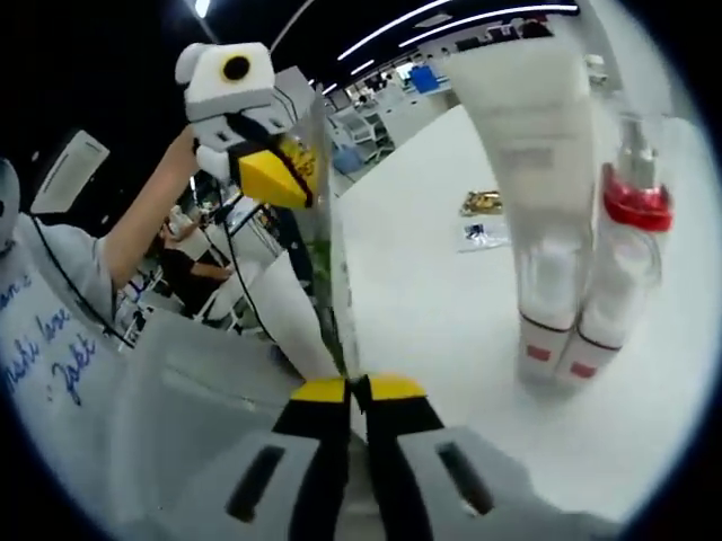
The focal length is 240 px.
Which has the larger distance to the camera, the tube at 542,192 or the point at 348,198?
Looking at the tube at 542,192 and the point at 348,198, the one further back is the point at 348,198.

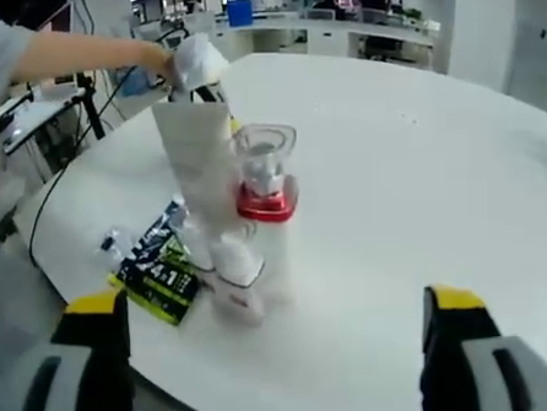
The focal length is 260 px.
Which has the larger distance to the camera, the flat packet at 157,268 or the point at 249,150?
Looking at the flat packet at 157,268 and the point at 249,150, the one further back is the flat packet at 157,268.

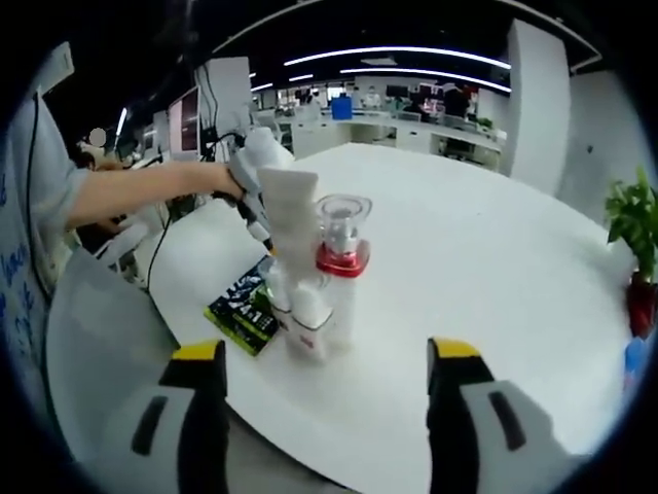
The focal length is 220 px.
Which has the larger distance to the camera, the green sachet at 245,304 or the tall white tube at 293,232?
Looking at the green sachet at 245,304 and the tall white tube at 293,232, the one further back is the green sachet.

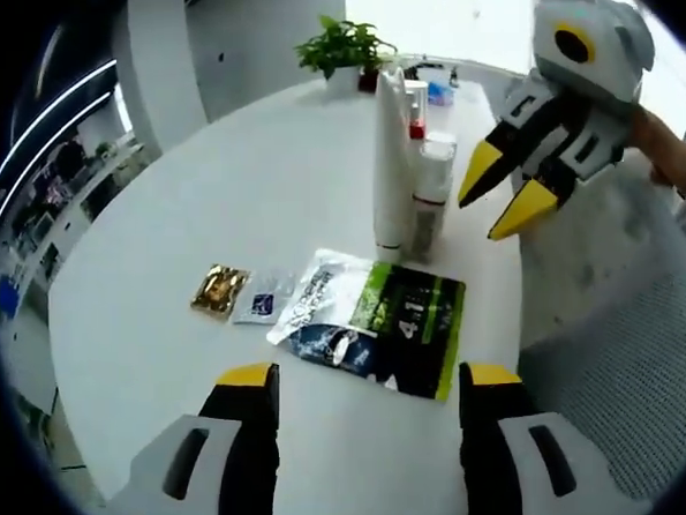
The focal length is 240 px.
Which has the larger distance to the camera, the red-capped bottle at 416,125 or the white table at 200,241?
Looking at the red-capped bottle at 416,125 and the white table at 200,241, the one further back is the white table.

